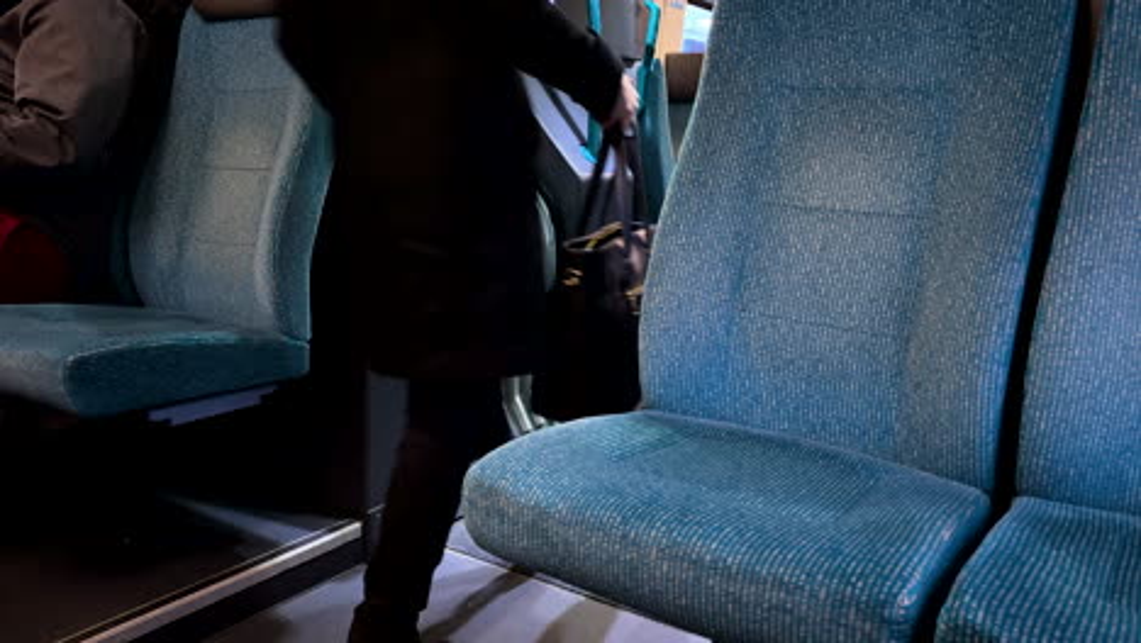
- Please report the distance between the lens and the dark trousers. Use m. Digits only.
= 1.99
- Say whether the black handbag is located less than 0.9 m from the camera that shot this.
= no
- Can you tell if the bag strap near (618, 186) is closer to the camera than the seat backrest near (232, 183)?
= yes
